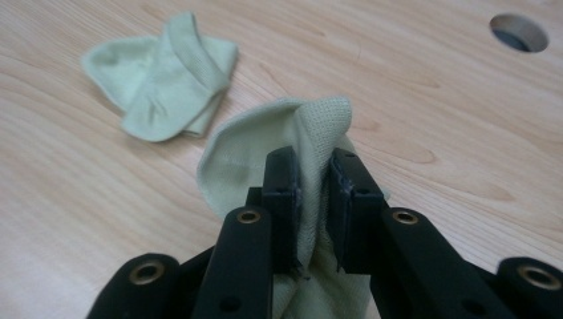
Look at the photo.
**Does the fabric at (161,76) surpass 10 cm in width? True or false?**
false

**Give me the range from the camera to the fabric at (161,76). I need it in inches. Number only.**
7.4

